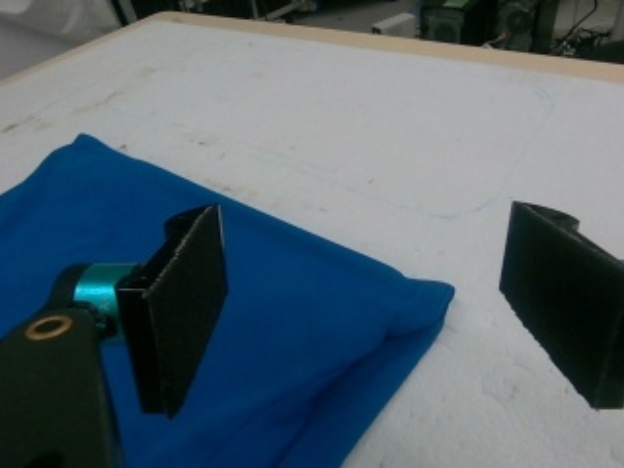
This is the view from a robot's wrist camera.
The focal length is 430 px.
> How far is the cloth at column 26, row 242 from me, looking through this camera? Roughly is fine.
29 centimetres.
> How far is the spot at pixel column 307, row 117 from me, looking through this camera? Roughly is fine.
36 centimetres.
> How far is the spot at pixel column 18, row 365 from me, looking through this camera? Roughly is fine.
6 centimetres.
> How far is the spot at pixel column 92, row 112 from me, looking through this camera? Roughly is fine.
44 centimetres.
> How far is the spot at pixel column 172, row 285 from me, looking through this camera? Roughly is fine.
8 centimetres.
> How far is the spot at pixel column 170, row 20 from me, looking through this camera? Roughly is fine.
64 centimetres.
